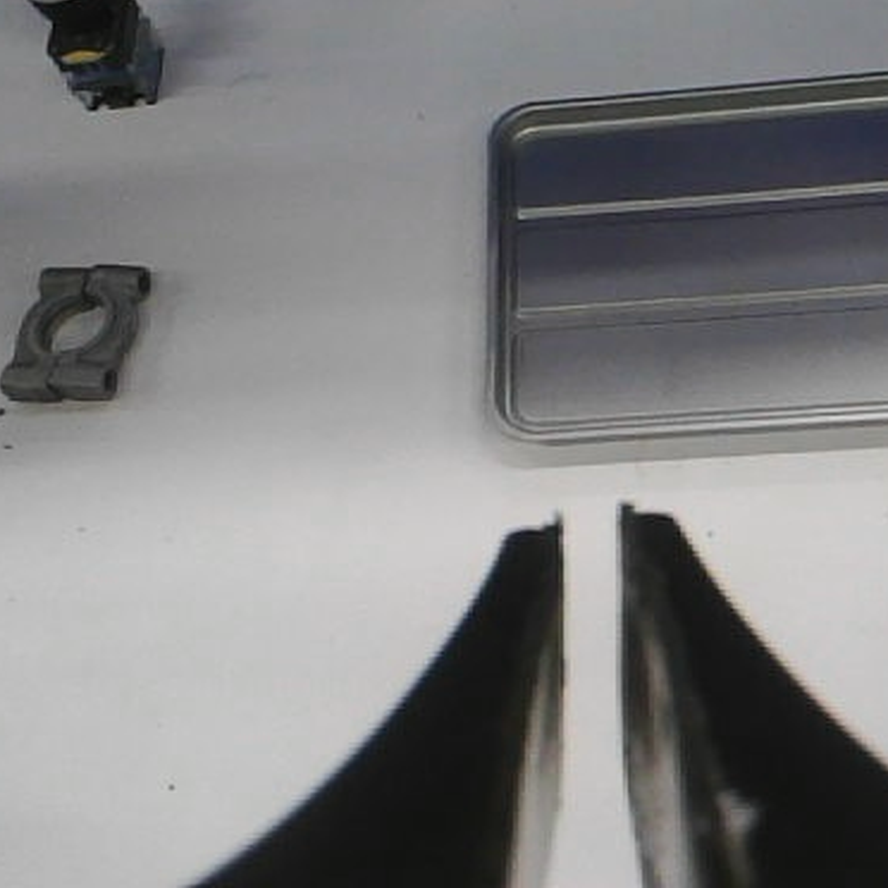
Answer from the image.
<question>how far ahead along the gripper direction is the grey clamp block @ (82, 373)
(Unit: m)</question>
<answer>0.277 metres</answer>
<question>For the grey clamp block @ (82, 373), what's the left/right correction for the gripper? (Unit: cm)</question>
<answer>Left by 17.5 centimetres</answer>
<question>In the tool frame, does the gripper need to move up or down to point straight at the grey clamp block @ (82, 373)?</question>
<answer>Down</answer>
